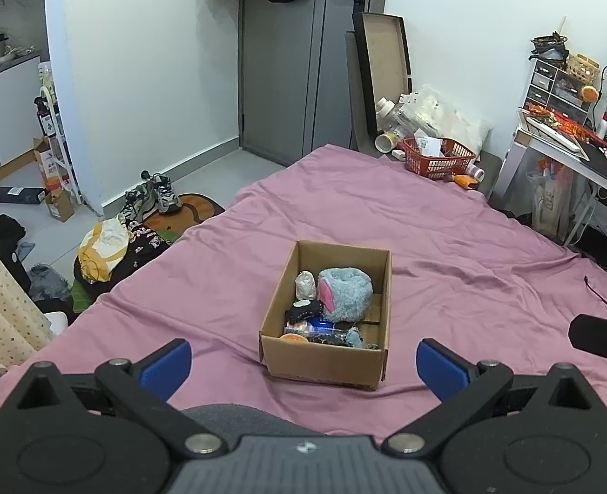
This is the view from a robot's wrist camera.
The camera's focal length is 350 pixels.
- Depth estimate for the grey door seen at (290, 78), please.
(A) 778 mm (B) 1535 mm
- (B)
- How far off is the mauve bedsheet seen at (448, 246) from whoever took this picture?
(A) 676 mm (B) 2675 mm (C) 1345 mm (D) 5322 mm
- (A)
- Given the grey floor seen at (20, 218) and point (442, 382), return the one farther from the camera.
(A) point (442, 382) (B) the grey floor seen at (20, 218)
- (B)
